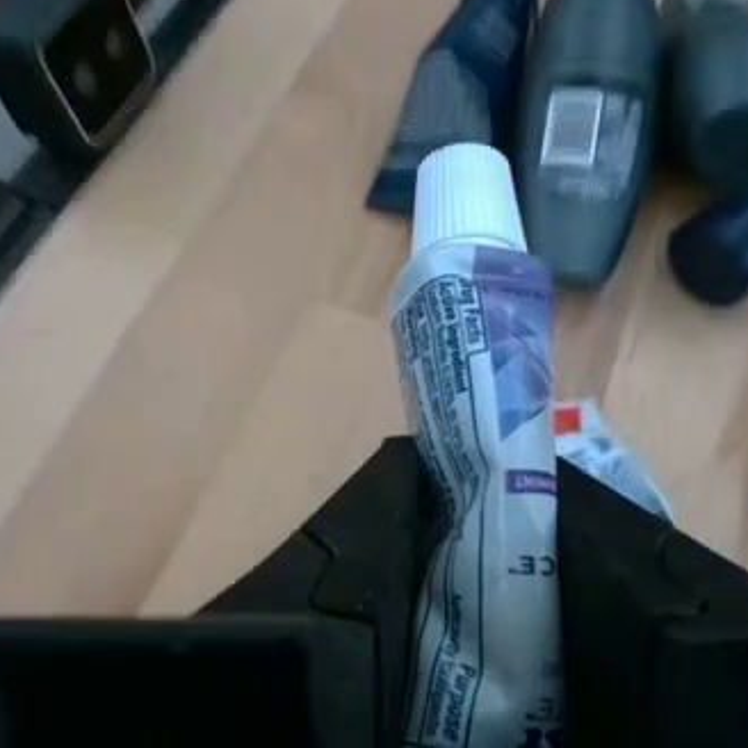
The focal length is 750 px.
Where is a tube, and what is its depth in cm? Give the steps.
Position in the image: (475, 288)
Opposite edges: (419, 447), (553, 443)
Size in pixels = sqrt((553 - 419)^2 + (447 - 443)^2) = 134 px
Physical size: about 1.5 cm
Depth = focal length * physical size / size in pixels = 750 * 1.5 / 134 = 8.4 cm
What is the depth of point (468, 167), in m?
0.107
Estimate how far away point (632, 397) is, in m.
0.216
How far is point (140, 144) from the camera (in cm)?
25.9
